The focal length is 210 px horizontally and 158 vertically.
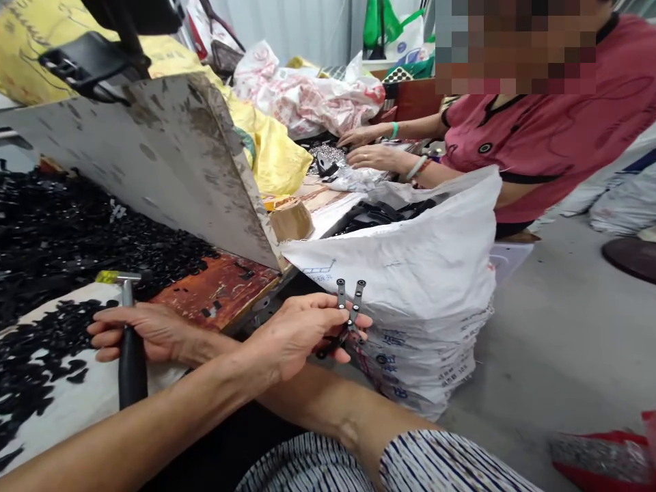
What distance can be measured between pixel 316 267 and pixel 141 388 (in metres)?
0.283

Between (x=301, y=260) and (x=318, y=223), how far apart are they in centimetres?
12.7

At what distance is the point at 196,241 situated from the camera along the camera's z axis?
399mm

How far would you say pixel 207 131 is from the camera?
0.159m

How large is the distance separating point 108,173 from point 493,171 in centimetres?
64.7

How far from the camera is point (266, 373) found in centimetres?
15.1

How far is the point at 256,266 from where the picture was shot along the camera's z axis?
0.361 meters

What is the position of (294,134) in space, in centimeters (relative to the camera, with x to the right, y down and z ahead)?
(-12.3, -52.7, 75.4)

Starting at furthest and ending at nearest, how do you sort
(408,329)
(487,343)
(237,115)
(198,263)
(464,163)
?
1. (487,343)
2. (464,163)
3. (237,115)
4. (408,329)
5. (198,263)

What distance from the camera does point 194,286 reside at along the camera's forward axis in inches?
12.93

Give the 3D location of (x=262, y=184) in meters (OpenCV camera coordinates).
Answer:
(-0.160, -0.199, 0.503)

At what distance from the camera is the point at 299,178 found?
0.529 m

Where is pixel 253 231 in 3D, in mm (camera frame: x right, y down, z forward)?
(-97, -25, 265)

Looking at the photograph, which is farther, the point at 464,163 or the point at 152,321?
the point at 464,163

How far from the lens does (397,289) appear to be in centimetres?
36.3

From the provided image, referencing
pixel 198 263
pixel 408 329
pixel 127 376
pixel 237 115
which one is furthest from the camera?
pixel 237 115

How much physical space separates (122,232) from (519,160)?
841 mm

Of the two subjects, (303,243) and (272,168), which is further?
(272,168)

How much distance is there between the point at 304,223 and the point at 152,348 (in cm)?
31.0

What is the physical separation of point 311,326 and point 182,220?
37.3 cm

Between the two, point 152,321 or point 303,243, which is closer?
point 152,321

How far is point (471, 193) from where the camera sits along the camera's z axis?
1.078 feet

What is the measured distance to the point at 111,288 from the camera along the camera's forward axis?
0.300 meters
